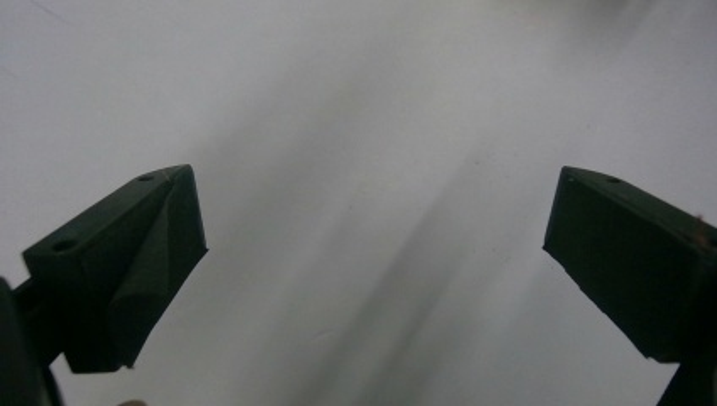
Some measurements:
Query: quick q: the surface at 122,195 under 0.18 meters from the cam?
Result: yes
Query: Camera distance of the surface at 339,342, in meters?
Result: about 0.137 meters
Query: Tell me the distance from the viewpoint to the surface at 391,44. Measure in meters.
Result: about 0.150 meters
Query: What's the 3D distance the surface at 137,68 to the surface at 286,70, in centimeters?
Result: about 6.3 centimeters
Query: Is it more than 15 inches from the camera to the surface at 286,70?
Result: no
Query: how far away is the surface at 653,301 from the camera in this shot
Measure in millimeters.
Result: about 66 millimeters
